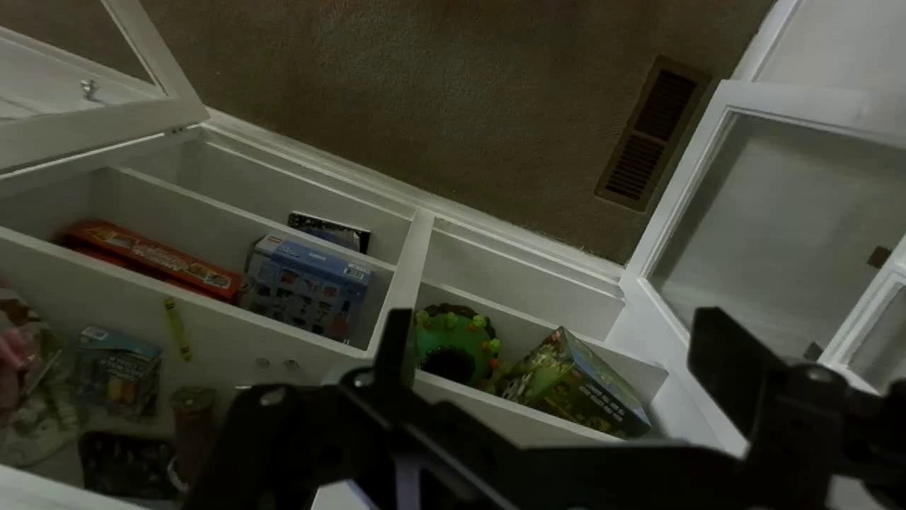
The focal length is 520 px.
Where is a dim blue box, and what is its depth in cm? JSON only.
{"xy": [306, 289], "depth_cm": 86.2}
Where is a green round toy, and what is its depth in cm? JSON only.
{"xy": [457, 344], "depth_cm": 88.9}
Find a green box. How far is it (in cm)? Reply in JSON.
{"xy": [561, 381], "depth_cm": 83.2}
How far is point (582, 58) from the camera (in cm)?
112.3
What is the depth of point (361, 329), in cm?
90.7
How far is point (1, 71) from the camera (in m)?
1.014
